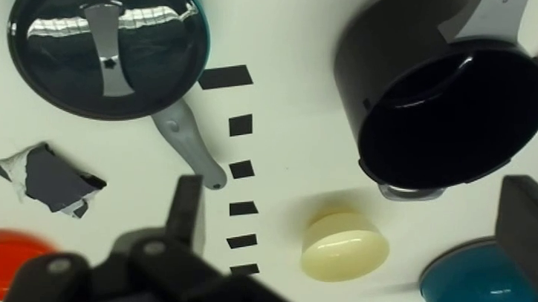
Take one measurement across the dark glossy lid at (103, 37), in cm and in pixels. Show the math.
Physical size ≈ 11.2 cm
Edges: (9, 37), (207, 37)
Apparent size = 207 - 9 = 198 px
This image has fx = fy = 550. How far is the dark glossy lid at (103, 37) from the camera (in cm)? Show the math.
Distance = focal length * physical size / apparent size = 550 * 11.2 / 198 = 31.1 cm
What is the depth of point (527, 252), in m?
0.14
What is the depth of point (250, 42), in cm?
37.0
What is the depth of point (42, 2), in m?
0.30
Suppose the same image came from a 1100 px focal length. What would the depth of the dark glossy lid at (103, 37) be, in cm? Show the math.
Distance = focal length * physical size / apparent size = 1100 * 11.2 / 198 = 62.2 cm
